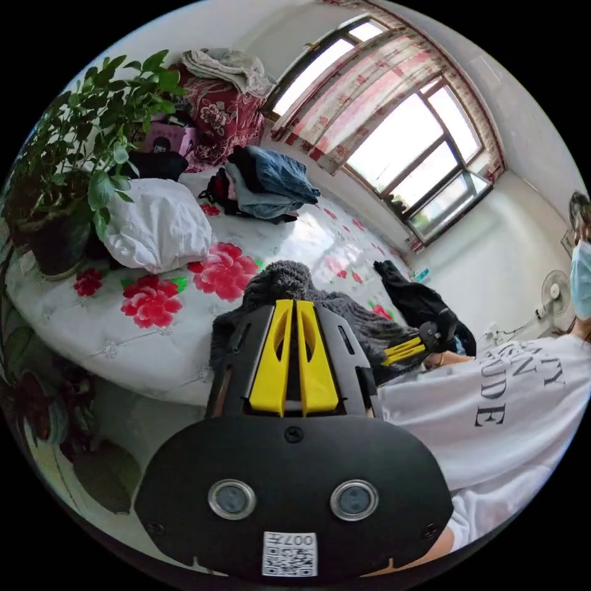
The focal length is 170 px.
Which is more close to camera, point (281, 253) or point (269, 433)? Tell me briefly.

From the camera's viewpoint, the closer of point (281, 253) and point (269, 433) is point (269, 433).

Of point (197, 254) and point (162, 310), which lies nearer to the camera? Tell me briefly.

Point (197, 254) and point (162, 310) differ in depth, and the closer of them is point (162, 310).

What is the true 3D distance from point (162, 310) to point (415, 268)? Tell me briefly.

The distance separating point (162, 310) and point (415, 268) is roughly 3036 millimeters.

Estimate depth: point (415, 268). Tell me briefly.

Point (415, 268) has a depth from the camera of 2361 millimeters.

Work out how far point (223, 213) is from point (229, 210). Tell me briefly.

Taking depth into account, point (223, 213) and point (229, 210) are 27 millimeters apart.

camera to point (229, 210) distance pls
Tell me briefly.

Measured from the camera, point (229, 210) is 567 millimeters away.

